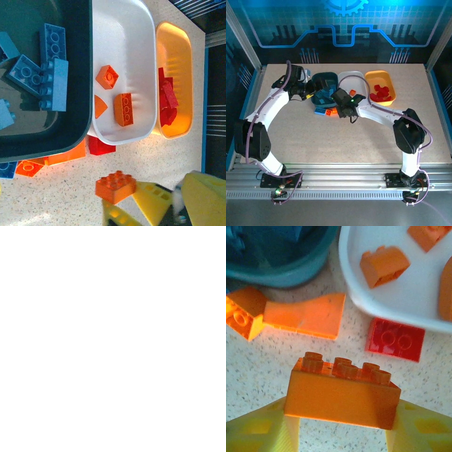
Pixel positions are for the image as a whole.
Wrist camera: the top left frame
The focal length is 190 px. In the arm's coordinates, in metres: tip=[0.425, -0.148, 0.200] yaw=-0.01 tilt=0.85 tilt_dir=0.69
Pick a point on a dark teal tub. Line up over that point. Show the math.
Dark teal tub: at (7, 148)
Going straight down, the gripper lands at: (4, 148)
Gap right in the image: about 0.006 m
Gap up in the image: about -0.002 m
Image right, in the arm's axes = (cos(yaw), sin(yaw)) = (cos(-0.01), sin(-0.01)) = (1.000, -0.010)
Image up, in the arm's axes = (-sin(yaw), cos(yaw)) = (0.010, 1.000)
Move = gap right * image right + gap up * image up = 0.006 * (1.000, -0.010) + (-0.002) * (0.010, 1.000) = (0.006, -0.002) m
New position = tip + move = (0.425, -0.148) + (0.006, -0.002) = (0.431, -0.150) m
Length of the move = sqrt(0.006^2 + (-0.002)^2) = 0.006 m
Lined up already (within 0.02 m)? 0.006 < 0.02, so yes
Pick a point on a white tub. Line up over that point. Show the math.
White tub: at (125, 28)
Going straight down, the gripper lands at: (4, 148)
Gap right in the image: about 0.234 m
Gap up in the image: about 0.216 m
Image right, in the arm's axes = (cos(yaw), sin(yaw)) = (cos(-0.01), sin(-0.01)) = (1.000, -0.010)
Image up, in the arm's axes = (-sin(yaw), cos(yaw)) = (0.010, 1.000)
Move = gap right * image right + gap up * image up = 0.234 * (1.000, -0.010) + 0.216 * (0.010, 1.000) = (0.236, 0.214) m
New position = tip + move = (0.425, -0.148) + (0.236, 0.214) = (0.661, 0.066) m
Length of the move = sqrt(0.236^2 + 0.214^2) = 0.319 m
Lined up already (within 0.02 m)? 0.319 >= 0.02, so no
